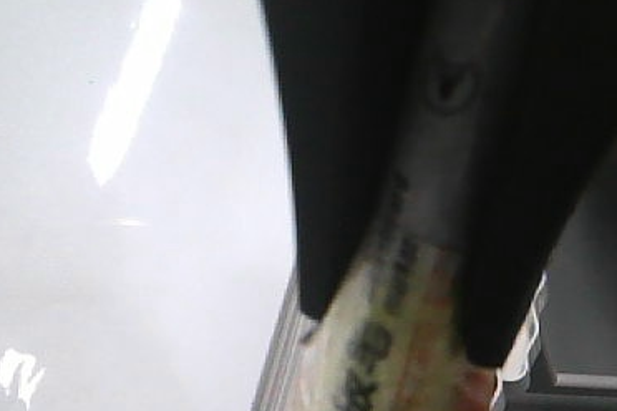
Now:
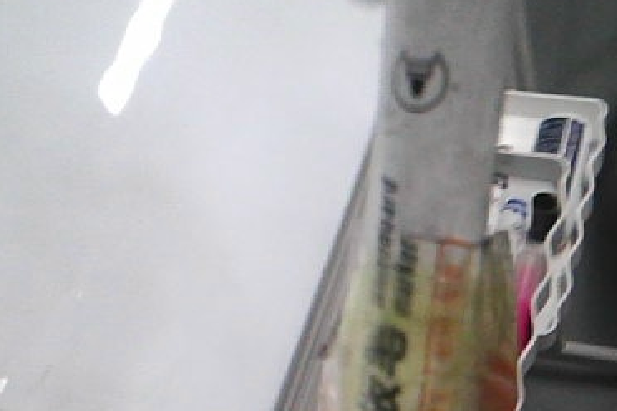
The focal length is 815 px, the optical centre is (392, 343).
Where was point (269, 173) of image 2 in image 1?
[199, 272]
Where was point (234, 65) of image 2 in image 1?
[154, 172]
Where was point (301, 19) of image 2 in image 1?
[218, 118]
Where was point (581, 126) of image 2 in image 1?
hidden
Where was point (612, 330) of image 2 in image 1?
[603, 357]
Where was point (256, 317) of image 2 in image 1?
out of view
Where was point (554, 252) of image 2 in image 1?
hidden
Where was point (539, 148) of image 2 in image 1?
hidden
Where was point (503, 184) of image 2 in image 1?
hidden
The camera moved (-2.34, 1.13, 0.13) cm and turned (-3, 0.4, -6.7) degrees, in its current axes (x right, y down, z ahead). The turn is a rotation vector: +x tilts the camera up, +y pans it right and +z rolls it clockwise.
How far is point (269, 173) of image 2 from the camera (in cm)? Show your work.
Same point in image 1: (199, 272)
Lens distortion: small
With the camera's turn undone = (199, 272) rotated by (3, -0.4, 6.7) degrees = (204, 206)
Disparity in x = 204 - 269 = -65 px
Pixels from centre = 204 - 392 = -188 px
Depth = (focal length · move right - pixels from centre · move ahead) / disparity = (815 · (-2.34) - (-188) · 0.13) / (-65) = (-1907.1 - (-24.44)) / (-65) = -1882.66 / (-65) = 29.0 cm
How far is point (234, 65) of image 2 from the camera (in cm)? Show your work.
Same point in image 1: (154, 172)
Lens distortion: small
With the camera's turn undone = (154, 172) rotated by (3, -0.4, 6.7) degrees = (169, 99)
Disparity in x = 169 - 234 = -65 px
Pixels from centre = 169 - 392 = -223 px
Depth = (focal length · move right - pixels from centre · move ahead) / disparity = (815 · (-2.34) - (-223) · 0.13) / (-65) = (-1907.1 - (-28.99)) / (-65) = -1878.11 / (-65) = 28.9 cm
